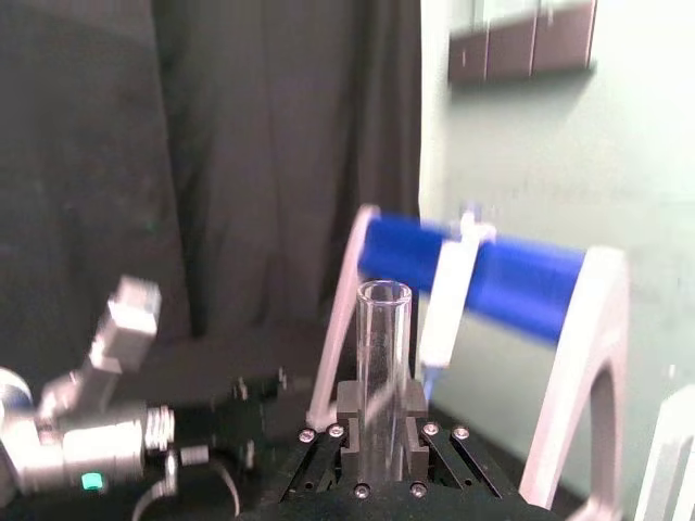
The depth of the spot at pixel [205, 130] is 72.0 cm.
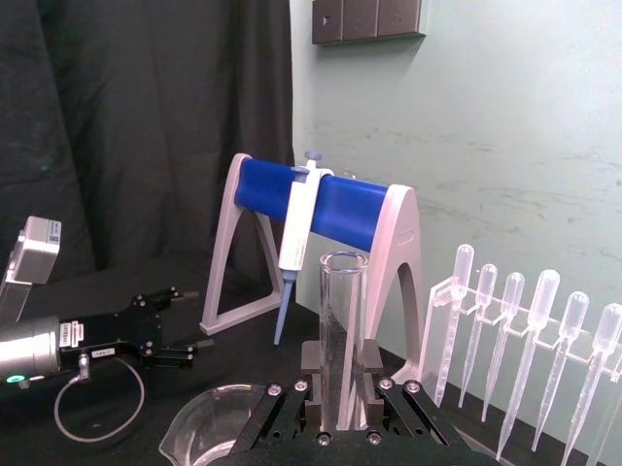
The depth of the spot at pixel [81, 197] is 73.1 cm.
